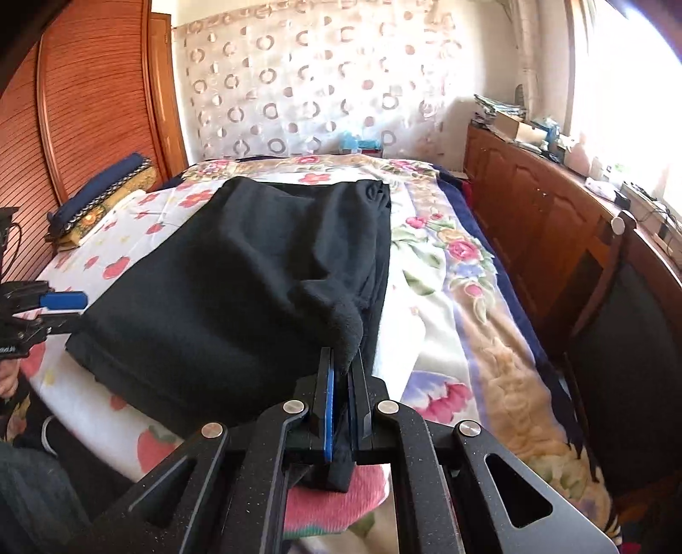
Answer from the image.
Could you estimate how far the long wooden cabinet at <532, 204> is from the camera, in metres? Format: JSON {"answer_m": 1.073}
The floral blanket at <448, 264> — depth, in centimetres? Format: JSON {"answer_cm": 72.8}
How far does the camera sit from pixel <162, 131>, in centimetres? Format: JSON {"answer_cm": 101.7}
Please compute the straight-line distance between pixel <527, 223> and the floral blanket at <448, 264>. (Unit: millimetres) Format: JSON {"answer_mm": 857}
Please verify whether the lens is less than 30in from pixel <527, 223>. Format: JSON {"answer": false}
